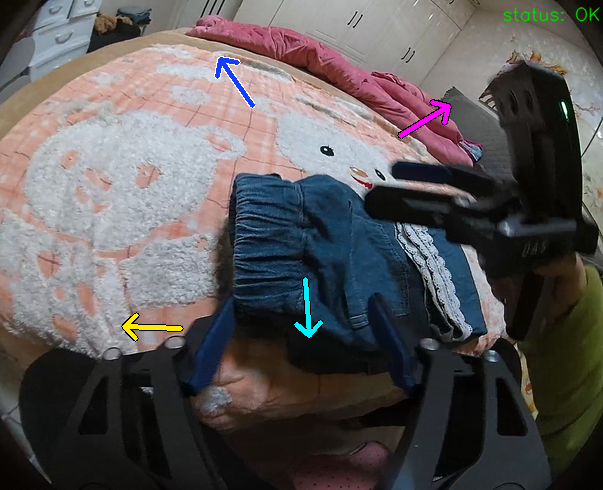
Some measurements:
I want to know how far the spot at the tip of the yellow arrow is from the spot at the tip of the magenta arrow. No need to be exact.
Around 2537 millimeters.
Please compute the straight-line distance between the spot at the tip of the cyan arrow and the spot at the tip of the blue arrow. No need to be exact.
Best guess: 650 millimeters.
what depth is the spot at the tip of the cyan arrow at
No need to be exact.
The depth is 115 millimeters.
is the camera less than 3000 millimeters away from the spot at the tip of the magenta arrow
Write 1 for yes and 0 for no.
1
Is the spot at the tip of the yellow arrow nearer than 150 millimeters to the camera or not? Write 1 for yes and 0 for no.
1
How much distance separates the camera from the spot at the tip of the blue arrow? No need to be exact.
440 millimeters or so.
